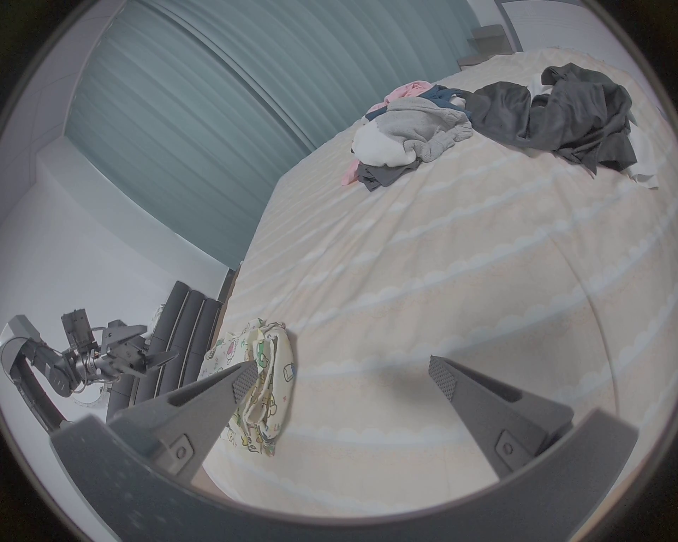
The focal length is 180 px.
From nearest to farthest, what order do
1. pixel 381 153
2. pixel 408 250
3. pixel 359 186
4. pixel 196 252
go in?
1. pixel 408 250
2. pixel 381 153
3. pixel 359 186
4. pixel 196 252

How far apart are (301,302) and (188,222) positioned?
1.98m

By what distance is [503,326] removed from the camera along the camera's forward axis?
127 millimetres

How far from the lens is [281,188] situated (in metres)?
0.93

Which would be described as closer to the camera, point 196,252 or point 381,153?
point 381,153

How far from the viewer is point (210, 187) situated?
1345 mm

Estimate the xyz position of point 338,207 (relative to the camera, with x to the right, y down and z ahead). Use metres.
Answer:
(0.000, -0.150, 0.416)

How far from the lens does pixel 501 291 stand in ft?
0.47

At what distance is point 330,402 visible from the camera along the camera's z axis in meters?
0.19

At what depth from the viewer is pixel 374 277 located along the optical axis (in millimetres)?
246

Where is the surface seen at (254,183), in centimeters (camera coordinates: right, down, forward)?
(-72.6, -75.8, 139.8)

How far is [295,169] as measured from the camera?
3.342 feet

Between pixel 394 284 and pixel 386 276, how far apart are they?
1.8 centimetres

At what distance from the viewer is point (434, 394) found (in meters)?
0.13

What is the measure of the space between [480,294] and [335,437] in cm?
21.5

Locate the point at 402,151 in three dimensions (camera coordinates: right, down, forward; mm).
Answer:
(120, -226, 296)

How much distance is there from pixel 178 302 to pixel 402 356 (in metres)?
2.01

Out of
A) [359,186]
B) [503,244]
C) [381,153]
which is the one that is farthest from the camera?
[359,186]

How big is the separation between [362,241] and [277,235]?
1.192ft

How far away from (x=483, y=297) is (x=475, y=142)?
321 mm

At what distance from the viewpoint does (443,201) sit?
0.24 metres

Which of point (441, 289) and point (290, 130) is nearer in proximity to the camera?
point (441, 289)

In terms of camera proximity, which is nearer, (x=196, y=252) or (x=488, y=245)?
(x=488, y=245)
